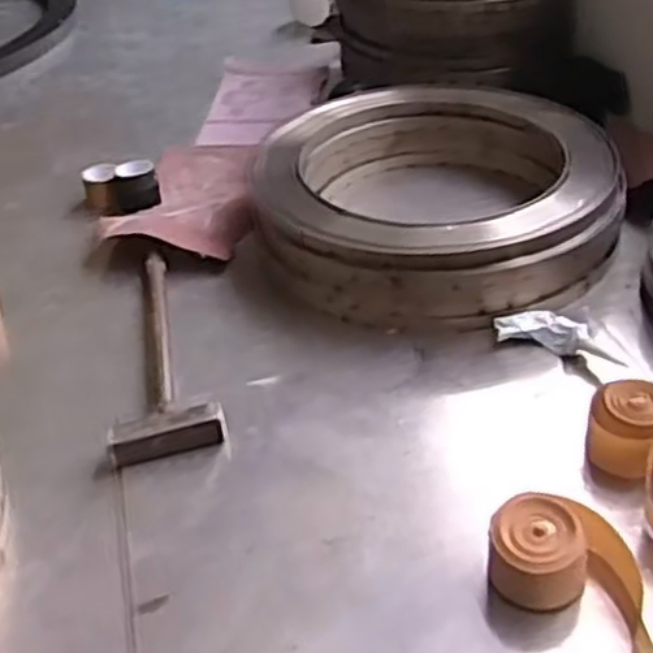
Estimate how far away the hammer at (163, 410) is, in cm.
67.4
